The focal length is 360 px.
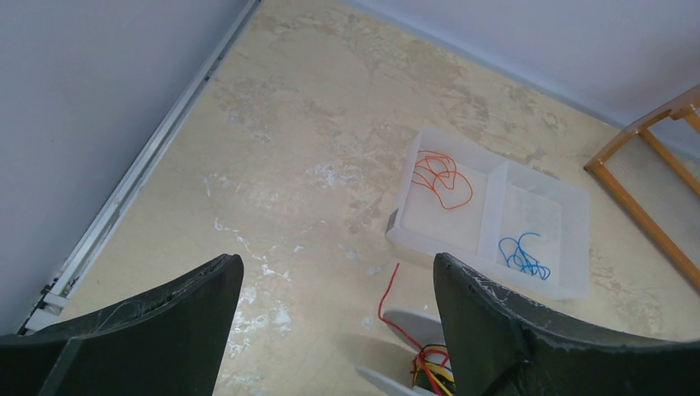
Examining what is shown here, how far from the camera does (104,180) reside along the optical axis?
1.496ft

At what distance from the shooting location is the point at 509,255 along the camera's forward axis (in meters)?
0.54

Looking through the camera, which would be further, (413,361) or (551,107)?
(551,107)

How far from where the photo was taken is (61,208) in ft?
1.33

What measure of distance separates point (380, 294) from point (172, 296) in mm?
405

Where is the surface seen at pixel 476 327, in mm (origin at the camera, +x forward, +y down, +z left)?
(97, 35, -33)

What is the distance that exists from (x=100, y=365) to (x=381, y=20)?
2.337ft

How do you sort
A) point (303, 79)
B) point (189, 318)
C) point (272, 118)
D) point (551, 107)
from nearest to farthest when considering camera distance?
1. point (189, 318)
2. point (272, 118)
3. point (303, 79)
4. point (551, 107)

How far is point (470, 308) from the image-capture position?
102mm

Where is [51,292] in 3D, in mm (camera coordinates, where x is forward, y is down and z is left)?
(410, 106, 355)

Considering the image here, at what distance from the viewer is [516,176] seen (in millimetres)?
571

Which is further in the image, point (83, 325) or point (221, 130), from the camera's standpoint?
point (221, 130)

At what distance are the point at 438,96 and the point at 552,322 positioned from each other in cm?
60.2

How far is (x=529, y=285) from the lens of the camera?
0.51 m

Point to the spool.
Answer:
(409, 322)

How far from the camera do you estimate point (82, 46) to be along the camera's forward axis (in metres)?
0.35

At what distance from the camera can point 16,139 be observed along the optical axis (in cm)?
31.7

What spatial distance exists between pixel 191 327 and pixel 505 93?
0.70m
